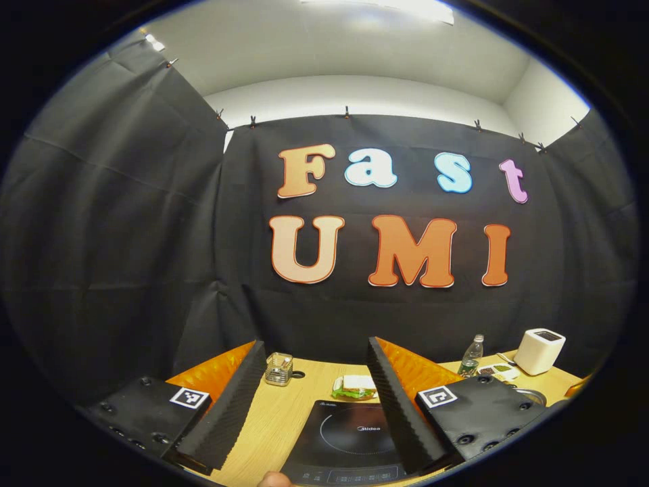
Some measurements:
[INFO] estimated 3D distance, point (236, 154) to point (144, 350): 106.8 centimeters
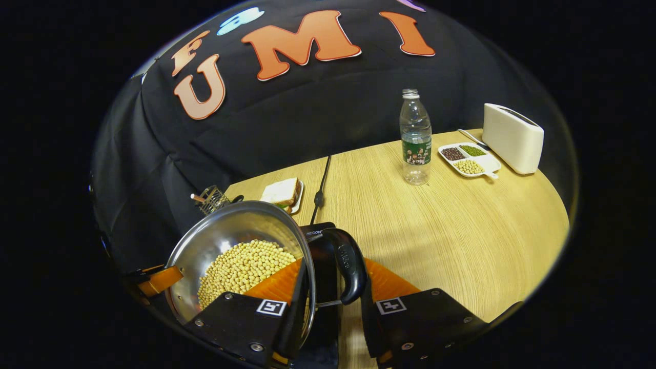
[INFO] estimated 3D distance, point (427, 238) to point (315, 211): 23.3 centimeters
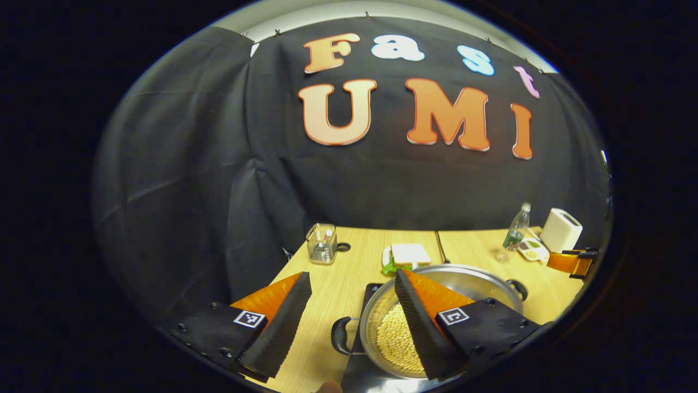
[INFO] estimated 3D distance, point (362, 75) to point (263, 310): 75.6 centimeters
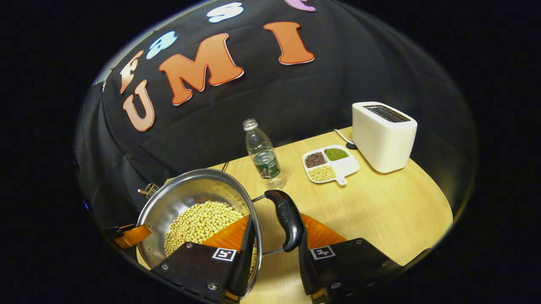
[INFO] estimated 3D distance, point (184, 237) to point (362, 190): 39.7 centimeters
